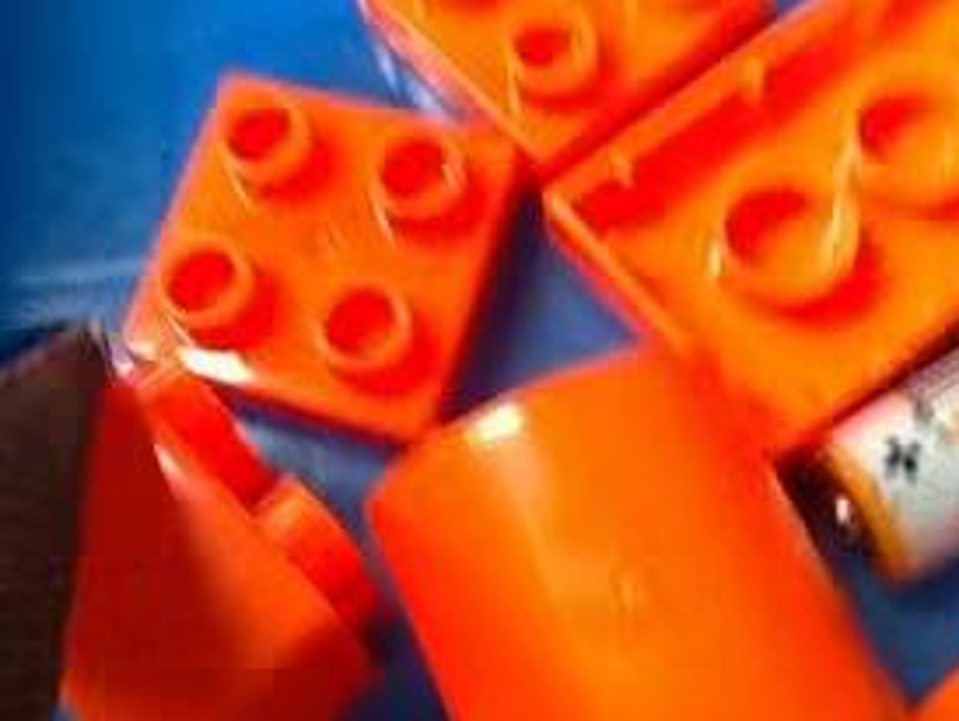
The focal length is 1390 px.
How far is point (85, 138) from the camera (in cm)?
14.9
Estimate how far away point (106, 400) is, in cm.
10.5
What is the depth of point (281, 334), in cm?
12.8
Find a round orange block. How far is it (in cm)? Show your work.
Pixel: (635, 614)
Opposite edges: (440, 692), (797, 523)
Size in the image = √((797 - 440)² + (692 - 523)²) = 395 px
Physical size ≈ 2.9 cm
Distance = focal length × physical size / size in the image = 1390 × 2.9 / 395 = 10.2 cm
